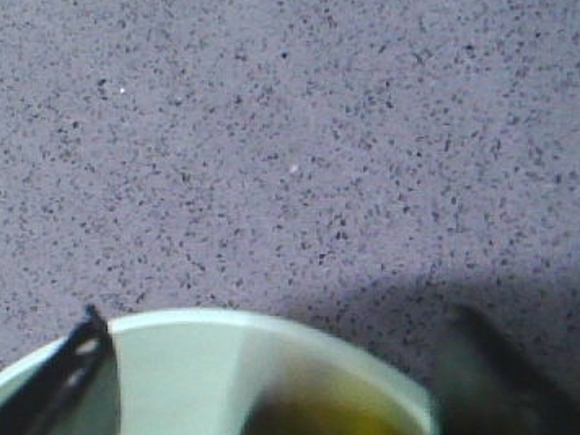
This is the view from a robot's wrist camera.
At what distance from the camera does point [473, 13] appear? Report lengths in mm.
=> 300mm
need distance point [401, 28] to point [191, 131]
Report lengths in mm.
=> 93mm
Estimate the real-world distance between point [292, 65] and point [23, 303]. Report lengths in mm.
=> 144mm
How far does the camera sit from point [401, 28]? Report lengths in mm.
=> 308mm
